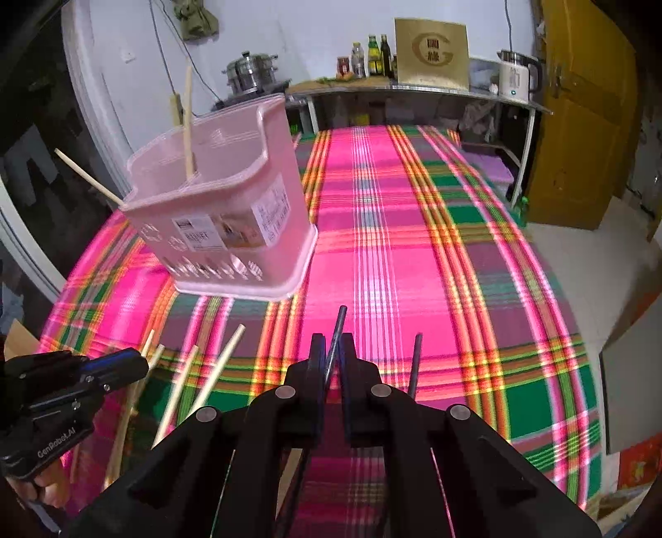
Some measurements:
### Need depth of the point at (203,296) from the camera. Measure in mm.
About 223 millimetres.

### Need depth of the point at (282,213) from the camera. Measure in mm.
About 178 millimetres.

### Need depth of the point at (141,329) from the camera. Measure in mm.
About 209 millimetres.

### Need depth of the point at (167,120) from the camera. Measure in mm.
About 910 millimetres.

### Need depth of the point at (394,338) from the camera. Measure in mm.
About 168 millimetres.

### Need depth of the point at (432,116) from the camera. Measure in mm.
About 1109 millimetres.

